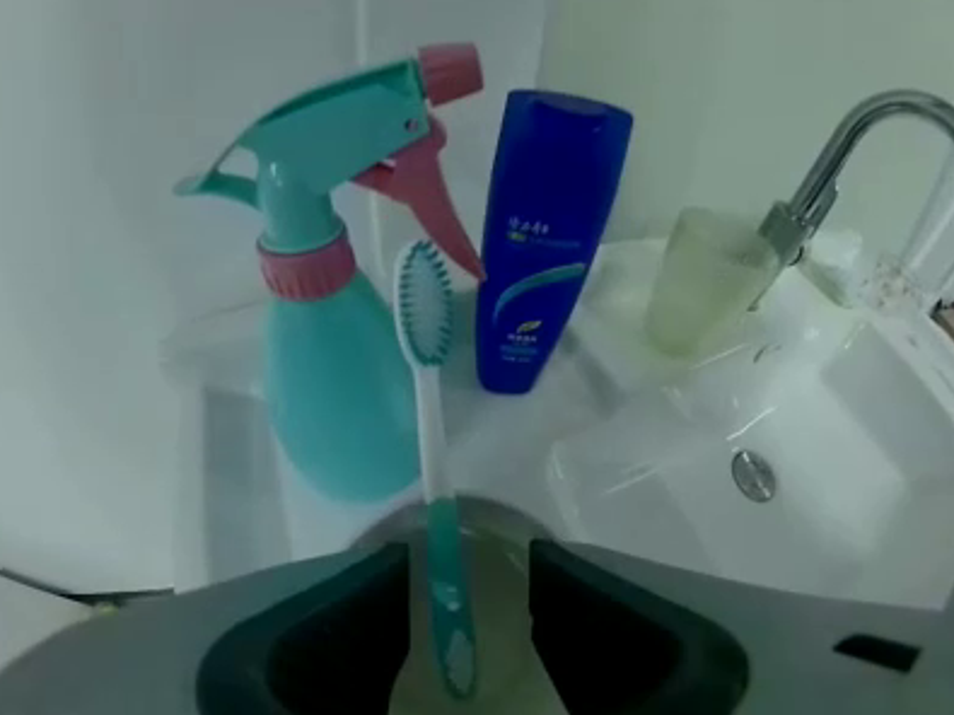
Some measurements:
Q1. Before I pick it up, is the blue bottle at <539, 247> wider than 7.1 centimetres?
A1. No.

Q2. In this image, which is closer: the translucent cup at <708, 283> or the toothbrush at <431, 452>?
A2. The toothbrush.

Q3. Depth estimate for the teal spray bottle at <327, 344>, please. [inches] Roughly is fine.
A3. 5 inches.

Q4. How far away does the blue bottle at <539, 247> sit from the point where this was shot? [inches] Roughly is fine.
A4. 6 inches.

